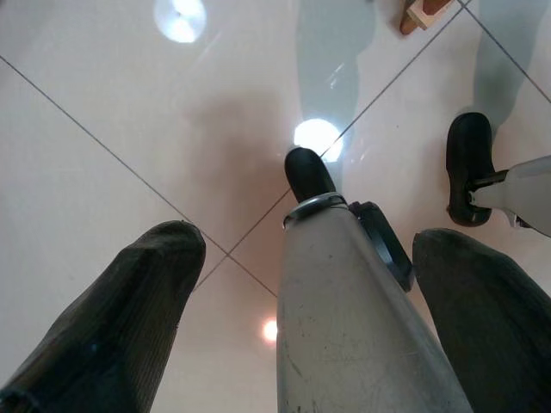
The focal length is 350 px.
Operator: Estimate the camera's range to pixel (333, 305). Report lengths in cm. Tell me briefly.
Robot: The estimated depth of pixel (333, 305) from the camera is 14.6 cm.
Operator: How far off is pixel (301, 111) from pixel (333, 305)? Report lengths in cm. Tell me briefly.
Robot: Pixel (333, 305) and pixel (301, 111) are 50.3 cm apart.
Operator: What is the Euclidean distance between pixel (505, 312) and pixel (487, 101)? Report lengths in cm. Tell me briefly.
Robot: Going straight from pixel (505, 312) to pixel (487, 101) covers 64.5 cm.
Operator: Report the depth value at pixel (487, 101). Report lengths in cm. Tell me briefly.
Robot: In this image, the depth of pixel (487, 101) is roughly 59.4 cm.
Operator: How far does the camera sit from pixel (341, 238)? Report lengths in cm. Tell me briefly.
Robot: Looking through the camera, pixel (341, 238) is about 20.0 cm away.
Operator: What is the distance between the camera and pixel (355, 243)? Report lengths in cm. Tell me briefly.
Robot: From where the picture was taken, pixel (355, 243) is about 19.2 cm away.
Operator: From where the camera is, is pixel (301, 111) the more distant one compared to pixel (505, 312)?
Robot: Yes
